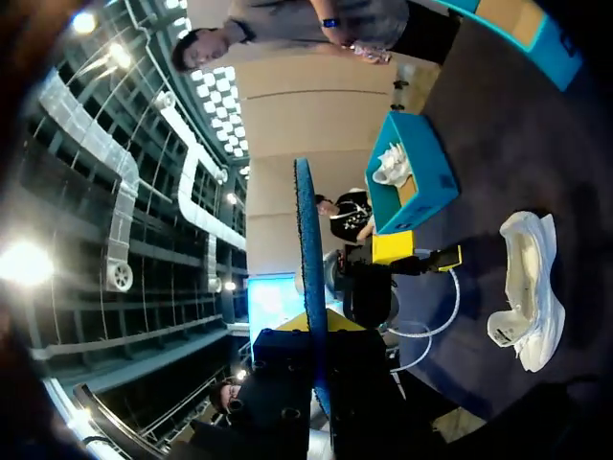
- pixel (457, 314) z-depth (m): 0.458
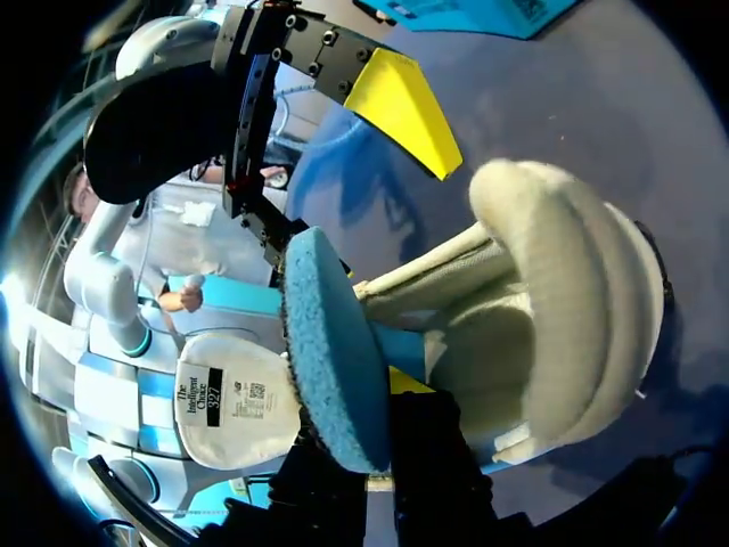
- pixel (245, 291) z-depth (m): 2.102
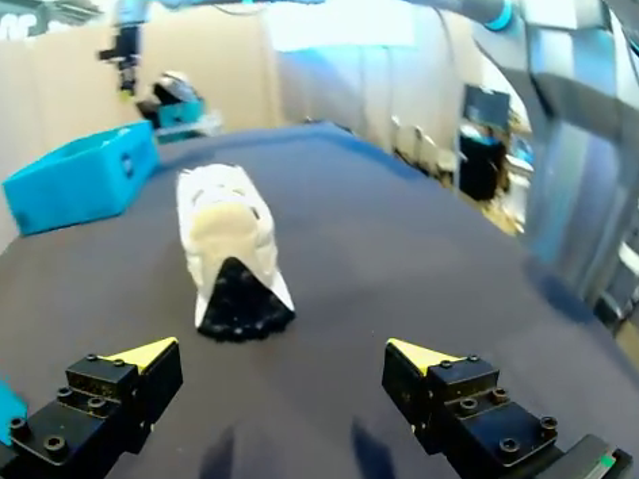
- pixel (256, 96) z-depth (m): 2.165
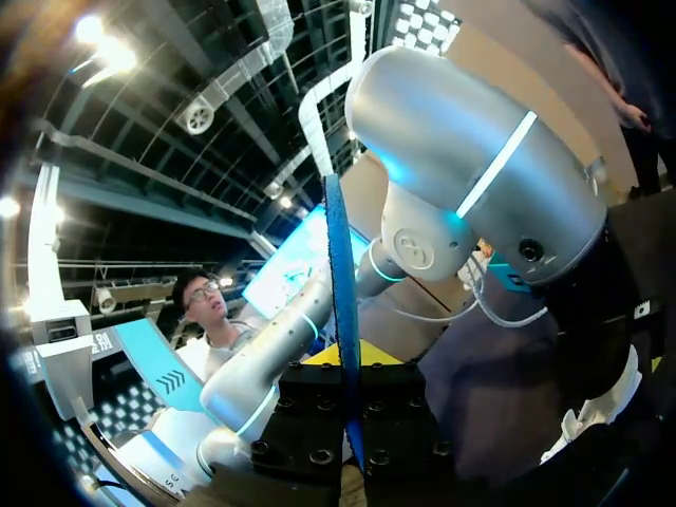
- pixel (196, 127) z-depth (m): 3.654
